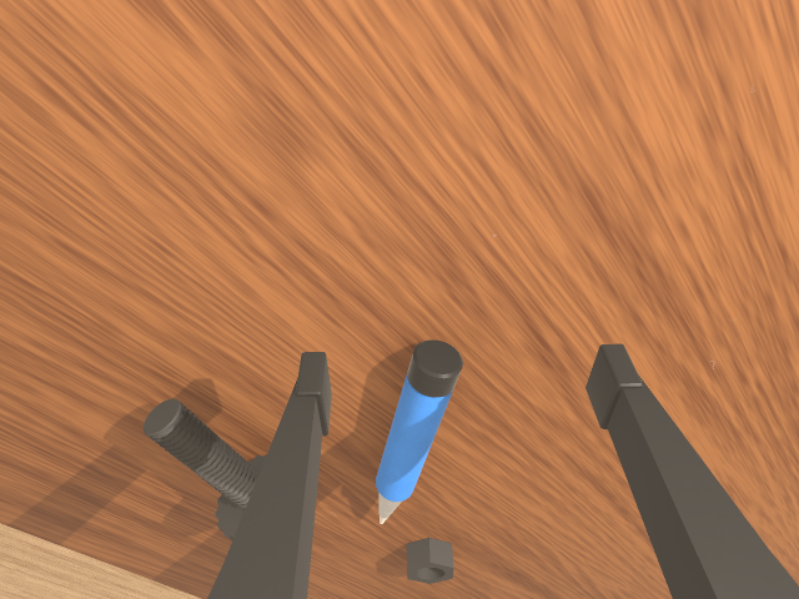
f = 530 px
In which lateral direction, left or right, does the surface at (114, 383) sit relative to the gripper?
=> Left, no doubt.
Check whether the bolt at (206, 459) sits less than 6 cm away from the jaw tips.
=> No
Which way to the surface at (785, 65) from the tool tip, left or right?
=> It's right for the surface at (785, 65).
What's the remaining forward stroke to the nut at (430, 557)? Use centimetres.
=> About 2.5 cm, forward only.
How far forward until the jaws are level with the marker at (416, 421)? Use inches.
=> Close to 0.7 in.
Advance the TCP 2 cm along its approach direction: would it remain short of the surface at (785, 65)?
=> Yes
